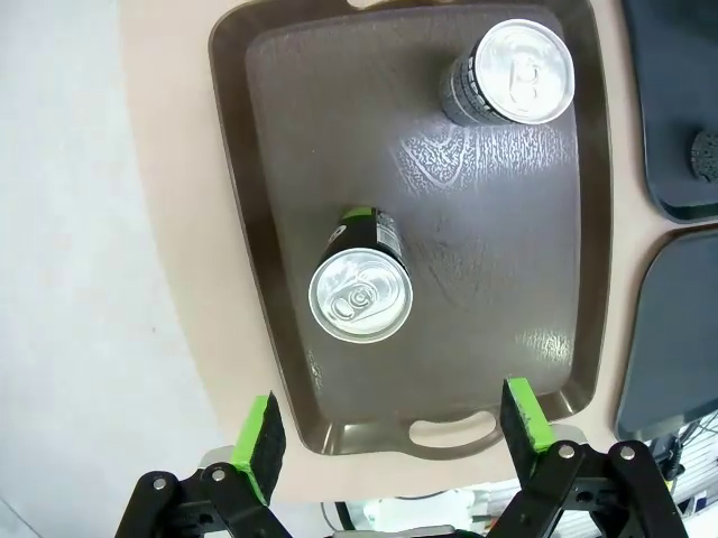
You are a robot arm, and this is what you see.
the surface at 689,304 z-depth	33.0cm.
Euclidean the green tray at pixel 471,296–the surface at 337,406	Not in the image.
